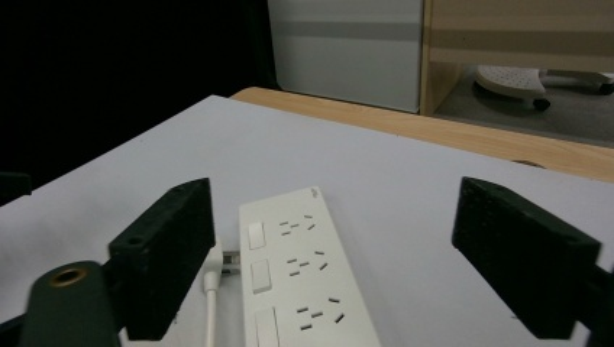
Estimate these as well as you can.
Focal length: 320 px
Give the depth of the surface at x=257, y=75 relative to the camera. [centimeters]
The z-distance from the camera to the surface at x=257, y=75 is 141.1 centimetres.

What is the depth value of the strip located at x=301, y=278, in centimeters?
The camera's distance to the strip located at x=301, y=278 comes out to 24.0 centimetres.

If I'm looking through this camera, how far away is the surface at x=352, y=58, in centimeters?
The picture puts the surface at x=352, y=58 at a depth of 150.2 centimetres.

what depth is the surface at x=94, y=230 at
[centimeters]
The distance between the lens and the surface at x=94, y=230 is 36.5 centimetres.

The surface at x=349, y=232 nearer to the lens than the surface at x=523, y=58? True or false?
true

Give me the depth of the surface at x=595, y=182. [centimeters]
From the viewpoint of this photo, the surface at x=595, y=182 is 30.0 centimetres away.

